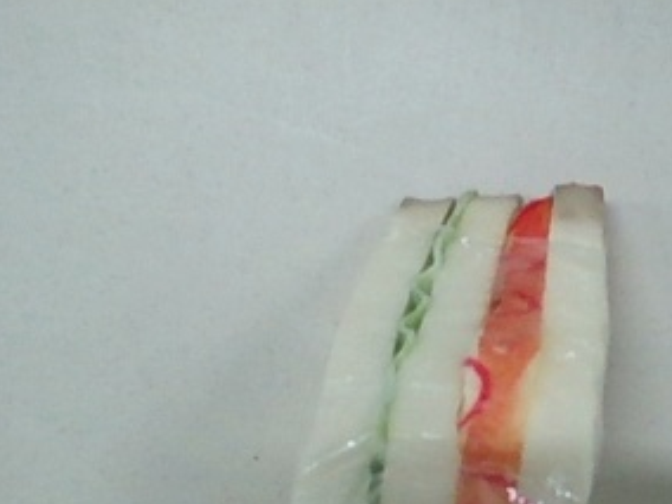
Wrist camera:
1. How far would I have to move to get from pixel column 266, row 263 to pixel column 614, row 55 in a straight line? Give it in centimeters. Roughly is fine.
9 cm
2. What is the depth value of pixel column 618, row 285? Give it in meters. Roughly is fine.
0.20 m
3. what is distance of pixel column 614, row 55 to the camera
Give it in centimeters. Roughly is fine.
21 cm
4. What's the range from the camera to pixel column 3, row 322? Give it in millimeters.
229 mm
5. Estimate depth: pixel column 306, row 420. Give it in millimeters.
214 mm
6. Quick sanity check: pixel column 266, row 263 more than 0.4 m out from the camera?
no
